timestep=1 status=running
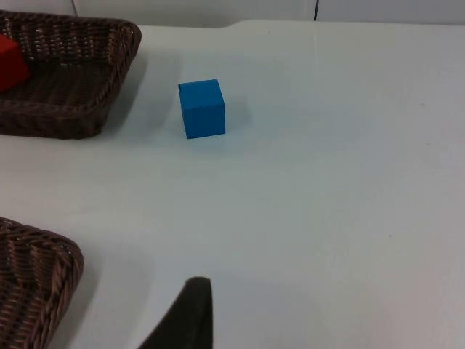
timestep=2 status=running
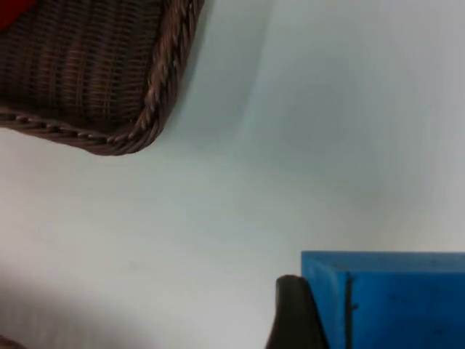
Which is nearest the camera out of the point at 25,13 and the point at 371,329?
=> the point at 371,329
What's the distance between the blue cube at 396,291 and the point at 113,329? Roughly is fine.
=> 31 cm
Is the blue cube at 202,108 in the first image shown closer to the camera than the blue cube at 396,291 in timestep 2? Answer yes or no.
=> no
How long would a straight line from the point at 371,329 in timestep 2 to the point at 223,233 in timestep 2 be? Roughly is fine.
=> 28 cm
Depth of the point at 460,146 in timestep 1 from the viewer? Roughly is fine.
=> 54 cm
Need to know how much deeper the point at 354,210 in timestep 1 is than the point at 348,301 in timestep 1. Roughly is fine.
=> 7 cm
